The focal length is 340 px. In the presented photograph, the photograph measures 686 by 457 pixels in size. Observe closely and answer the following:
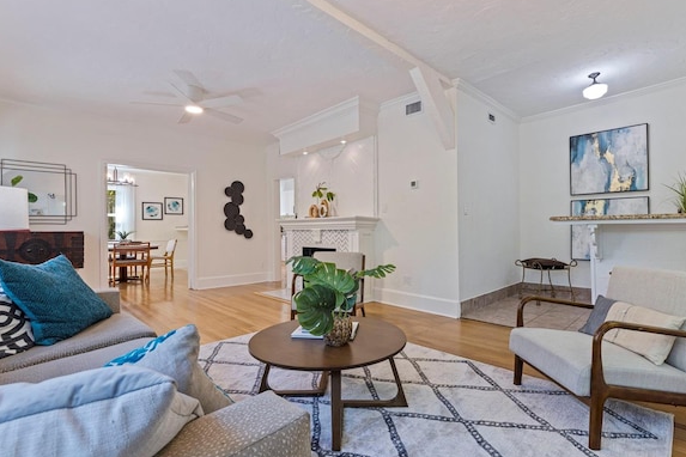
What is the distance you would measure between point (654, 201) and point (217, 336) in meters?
5.26

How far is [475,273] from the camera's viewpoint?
4.25 m

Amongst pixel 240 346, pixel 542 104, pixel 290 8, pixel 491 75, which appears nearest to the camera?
pixel 290 8

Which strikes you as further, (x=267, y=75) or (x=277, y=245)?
(x=277, y=245)

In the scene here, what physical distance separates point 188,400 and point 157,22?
121 inches

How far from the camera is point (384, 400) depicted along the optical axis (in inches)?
81.9

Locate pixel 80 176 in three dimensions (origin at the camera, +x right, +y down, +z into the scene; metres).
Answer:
(-3.73, -0.74, 5.10)

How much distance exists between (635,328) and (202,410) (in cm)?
188

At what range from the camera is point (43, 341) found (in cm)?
183

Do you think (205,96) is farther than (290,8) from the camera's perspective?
Yes

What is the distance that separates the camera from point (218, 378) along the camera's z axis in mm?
2471

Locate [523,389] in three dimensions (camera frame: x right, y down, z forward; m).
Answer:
(1.18, 1.04, 2.18)

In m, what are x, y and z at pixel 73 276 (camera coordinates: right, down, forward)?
(-1.66, 0.30, 2.22)

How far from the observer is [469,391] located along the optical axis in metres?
2.17

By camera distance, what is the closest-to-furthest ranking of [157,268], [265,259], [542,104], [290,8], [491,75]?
[290,8] < [491,75] < [542,104] < [265,259] < [157,268]

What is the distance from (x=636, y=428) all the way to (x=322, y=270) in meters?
1.83

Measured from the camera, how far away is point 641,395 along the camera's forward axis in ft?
5.26

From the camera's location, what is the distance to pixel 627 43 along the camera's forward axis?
9.95ft

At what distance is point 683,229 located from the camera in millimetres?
3068

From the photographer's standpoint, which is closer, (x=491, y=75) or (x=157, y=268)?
(x=491, y=75)

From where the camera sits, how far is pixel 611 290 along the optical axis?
216 cm

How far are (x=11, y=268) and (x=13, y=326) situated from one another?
0.28 m

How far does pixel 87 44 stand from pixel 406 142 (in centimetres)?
340
